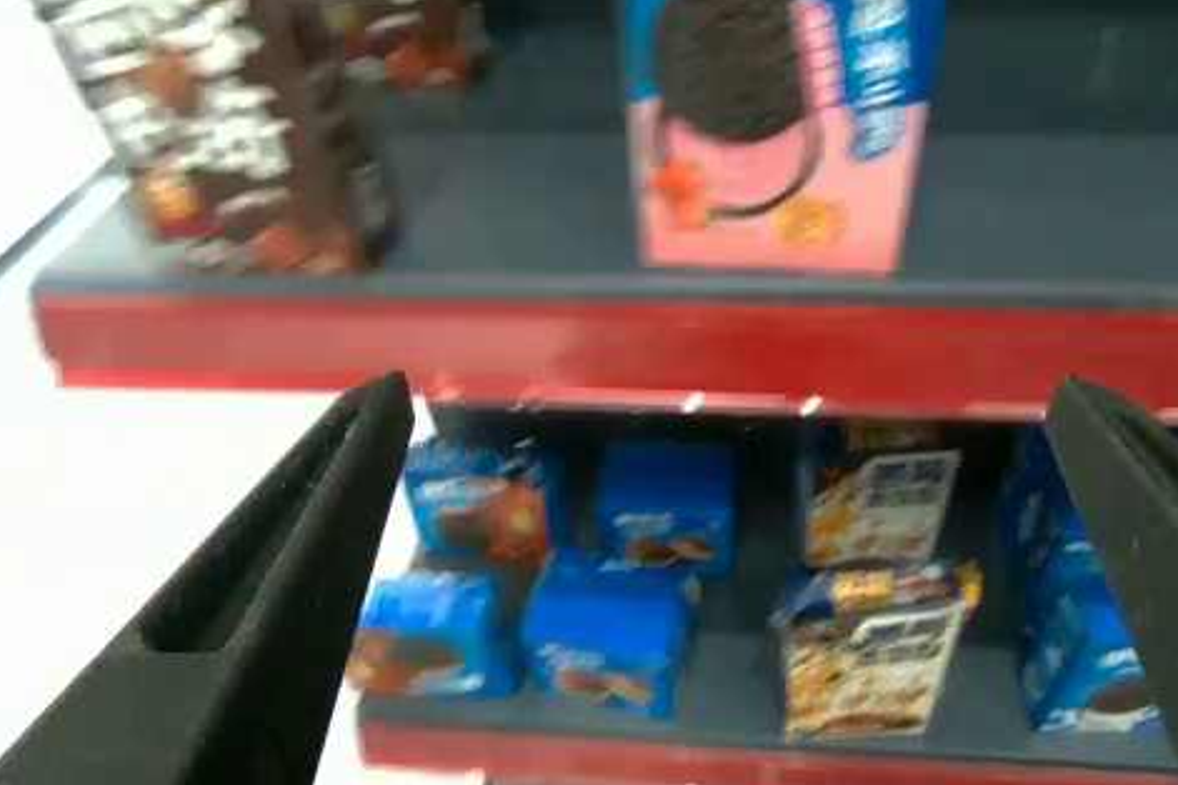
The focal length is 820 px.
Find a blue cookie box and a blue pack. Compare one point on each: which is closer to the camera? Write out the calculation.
Blue cookie box: at (669, 478), depth ≈ 65.5 cm
Blue pack: at (433, 638), depth ≈ 57.0 cm
Comparison: 57.0 < 65.5
Closer: blue pack
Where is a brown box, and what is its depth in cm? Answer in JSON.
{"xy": [261, 198], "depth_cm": 29.6}
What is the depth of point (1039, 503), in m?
0.607
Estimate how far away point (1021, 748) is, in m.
0.577
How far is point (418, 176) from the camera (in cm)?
37.3
